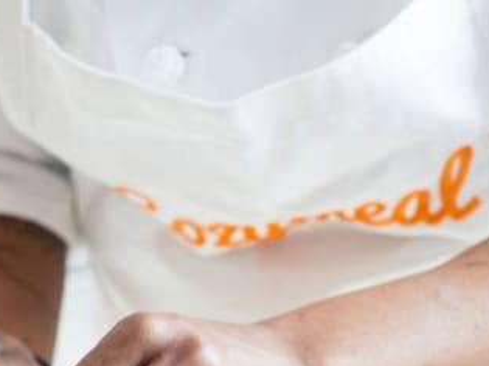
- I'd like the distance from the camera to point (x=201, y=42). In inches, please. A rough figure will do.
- 53in
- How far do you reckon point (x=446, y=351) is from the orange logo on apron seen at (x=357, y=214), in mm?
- 165mm
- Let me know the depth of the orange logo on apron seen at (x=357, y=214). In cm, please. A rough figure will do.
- 138cm
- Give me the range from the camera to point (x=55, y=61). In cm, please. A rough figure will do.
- 134cm
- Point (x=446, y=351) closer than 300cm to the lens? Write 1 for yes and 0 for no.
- 1
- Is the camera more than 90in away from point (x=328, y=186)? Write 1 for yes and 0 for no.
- 0
